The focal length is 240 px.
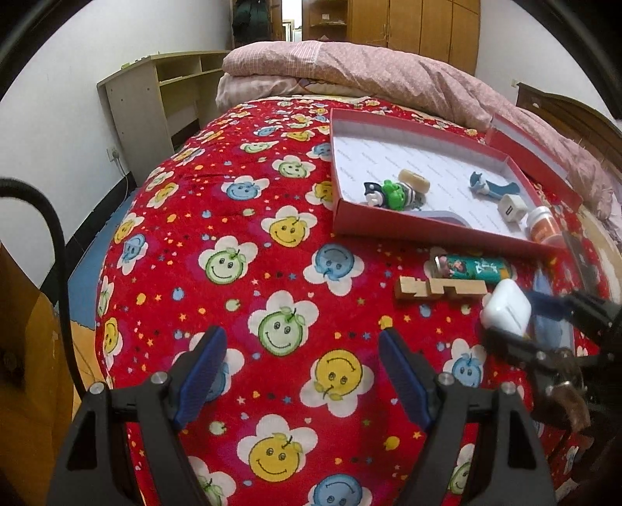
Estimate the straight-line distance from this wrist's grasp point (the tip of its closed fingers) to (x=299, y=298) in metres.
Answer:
0.021

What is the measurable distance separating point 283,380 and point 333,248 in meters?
0.094

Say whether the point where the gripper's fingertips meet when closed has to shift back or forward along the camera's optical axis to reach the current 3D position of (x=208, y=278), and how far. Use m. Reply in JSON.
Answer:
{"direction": "forward", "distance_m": 0.019}

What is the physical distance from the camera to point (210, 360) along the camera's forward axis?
94 millimetres

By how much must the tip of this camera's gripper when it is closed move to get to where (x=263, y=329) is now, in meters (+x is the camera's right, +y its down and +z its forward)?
(-0.022, 0.002, 0.005)

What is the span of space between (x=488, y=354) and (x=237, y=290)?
0.592ft

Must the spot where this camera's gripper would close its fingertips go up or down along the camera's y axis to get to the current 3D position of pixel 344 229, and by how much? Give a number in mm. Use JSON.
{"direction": "up", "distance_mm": 61}

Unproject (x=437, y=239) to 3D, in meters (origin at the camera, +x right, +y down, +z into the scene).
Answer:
(0.104, -0.020, 0.161)

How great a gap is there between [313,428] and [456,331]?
0.111m

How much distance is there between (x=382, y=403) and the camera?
0.113 m

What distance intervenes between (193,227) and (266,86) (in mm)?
666

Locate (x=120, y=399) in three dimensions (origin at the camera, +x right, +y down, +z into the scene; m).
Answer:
(-0.067, 0.049, 0.059)

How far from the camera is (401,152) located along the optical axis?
0.793 ft

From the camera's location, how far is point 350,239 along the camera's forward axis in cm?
17.0

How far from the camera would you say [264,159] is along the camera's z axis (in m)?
0.217

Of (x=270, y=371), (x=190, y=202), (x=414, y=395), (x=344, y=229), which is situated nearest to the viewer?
(x=414, y=395)

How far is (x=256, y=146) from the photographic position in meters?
0.230

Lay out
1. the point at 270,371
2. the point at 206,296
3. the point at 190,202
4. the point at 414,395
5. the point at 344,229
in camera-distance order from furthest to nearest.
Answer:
the point at 190,202
the point at 344,229
the point at 206,296
the point at 270,371
the point at 414,395

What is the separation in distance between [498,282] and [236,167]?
260mm

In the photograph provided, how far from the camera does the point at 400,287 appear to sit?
0.454 feet

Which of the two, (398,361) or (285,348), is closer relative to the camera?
(398,361)

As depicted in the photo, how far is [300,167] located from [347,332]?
156 millimetres

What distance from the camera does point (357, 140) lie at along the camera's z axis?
0.249 m

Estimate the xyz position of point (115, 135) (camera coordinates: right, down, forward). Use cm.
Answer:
(-105.9, -74.5, 89.0)

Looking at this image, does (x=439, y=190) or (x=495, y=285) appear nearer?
(x=495, y=285)

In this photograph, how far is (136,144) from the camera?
97.3 centimetres
